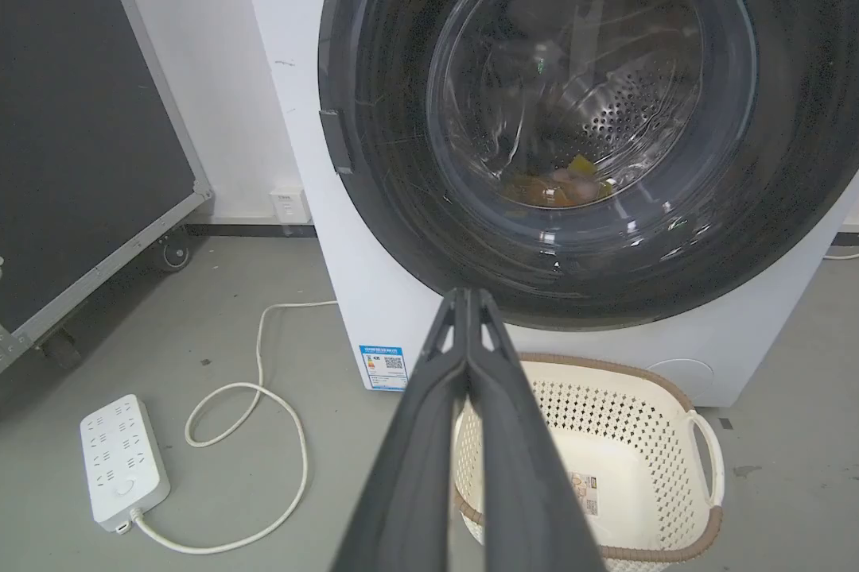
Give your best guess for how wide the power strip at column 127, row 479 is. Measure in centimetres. approximately 11.1 cm
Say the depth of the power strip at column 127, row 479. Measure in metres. approximately 0.564 m
